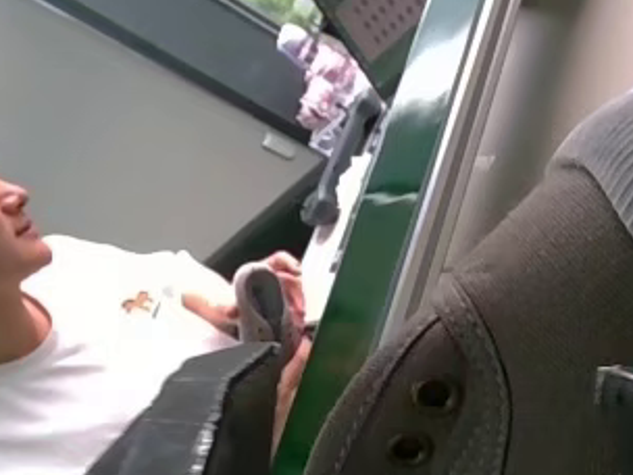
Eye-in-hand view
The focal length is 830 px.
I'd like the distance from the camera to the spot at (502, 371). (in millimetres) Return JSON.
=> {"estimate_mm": 149}
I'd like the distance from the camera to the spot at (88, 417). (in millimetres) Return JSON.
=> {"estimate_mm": 897}
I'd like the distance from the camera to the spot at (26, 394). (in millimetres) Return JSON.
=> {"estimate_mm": 906}
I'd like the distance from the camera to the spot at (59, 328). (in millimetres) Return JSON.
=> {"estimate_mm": 950}
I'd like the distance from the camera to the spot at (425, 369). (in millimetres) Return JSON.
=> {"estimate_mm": 153}
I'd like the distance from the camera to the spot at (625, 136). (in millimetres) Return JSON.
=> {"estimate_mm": 152}
